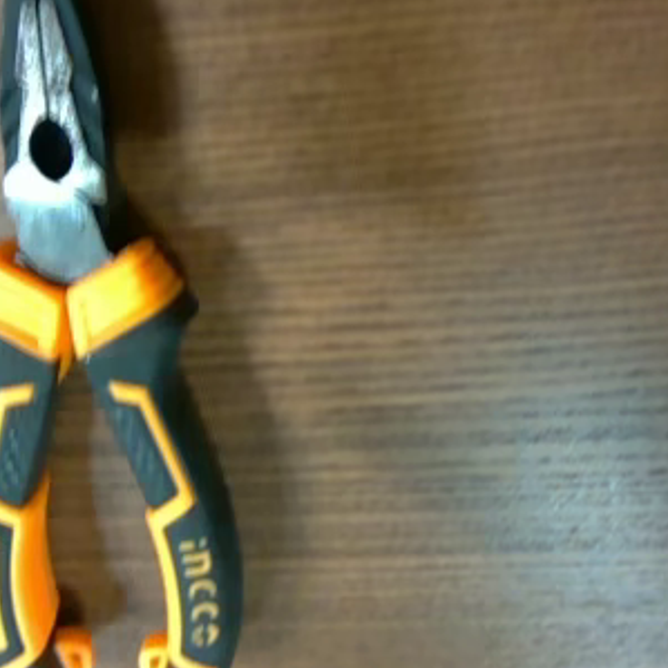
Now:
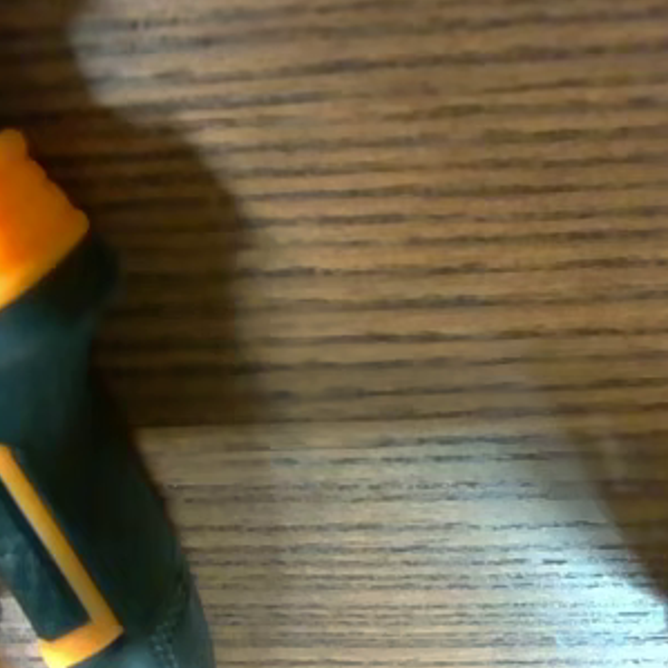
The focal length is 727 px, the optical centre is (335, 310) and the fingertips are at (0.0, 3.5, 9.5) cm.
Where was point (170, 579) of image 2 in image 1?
[219, 483]
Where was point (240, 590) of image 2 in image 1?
[255, 515]
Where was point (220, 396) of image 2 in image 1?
[246, 382]
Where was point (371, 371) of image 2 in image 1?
[331, 366]
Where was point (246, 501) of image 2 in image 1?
[260, 451]
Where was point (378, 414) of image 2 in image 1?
[336, 393]
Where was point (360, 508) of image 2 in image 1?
[328, 454]
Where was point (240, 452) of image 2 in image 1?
[256, 419]
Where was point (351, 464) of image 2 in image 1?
[322, 425]
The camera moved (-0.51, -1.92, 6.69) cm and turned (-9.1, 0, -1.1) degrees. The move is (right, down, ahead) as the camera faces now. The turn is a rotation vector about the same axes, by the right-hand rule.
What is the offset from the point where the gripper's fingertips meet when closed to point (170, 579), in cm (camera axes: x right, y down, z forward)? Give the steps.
Same point in image 1: (219, 483)
Lens distortion: small
With the camera's turn undone = (219, 483) rotated by (9.1, 0, 1.1) degrees = (220, 362)
Shift in y = 362 - 579 = -217 px
Pixels from centre = 362 - 310 = 52 px
Depth = (focal length * move down - pixels from centre * move ahead) / shift = (727 * (-1.92) - 52 * 6.69) / (-217) = (-1395.84 - 347.88) / (-217) = -1743.72 / (-217) = 8.0 cm
Right of the camera = (x - centre x) * depth / focal length = (170 - 335) * 8.0 / 727 = -1.8 cm
Down from the camera = (y - centre y) * depth / focal length = (579 - 310) * 8.0 / 727 = 3.0 cm
From the fingertips = (right, down, depth) - fingertips = (-1.8, 3.0, 8.0) - (0.0, 3.5, 9.5) = (-1.8, -0.5, -1.5) cm
Would the fingertips close on that exact spot? maybe
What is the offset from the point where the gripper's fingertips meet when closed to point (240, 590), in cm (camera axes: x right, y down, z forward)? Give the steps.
Same point in image 1: (255, 515)
Lens distortion: small
With the camera's turn undone = (255, 515) rotated by (9.1, 0, 1.1) degrees = (255, 393)
Shift in y = 393 - 590 = -197 px
Pixels from centre = 393 - 310 = 83 px
Depth = (focal length * move down - pixels from centre * move ahead) / shift = (727 * (-1.92) - 83 * 6.69) / (-197) = (-1395.84 - 555.27) / (-197) = -1951.11 / (-197) = 9.9 cm
Right of the camera = (x - centre x) * depth / focal length = (240 - 335) * 9.9 / 727 = -1.3 cm
Down from the camera = (y - centre y) * depth / focal length = (590 - 310) * 9.9 / 727 = 3.8 cm
From the fingertips = (right, down, depth) - fingertips = (-1.3, 3.8, 9.9) - (0.0, 3.5, 9.5) = (-1.3, 0.3, 0.4) cm
Would the fingertips close on that exact spot? yes
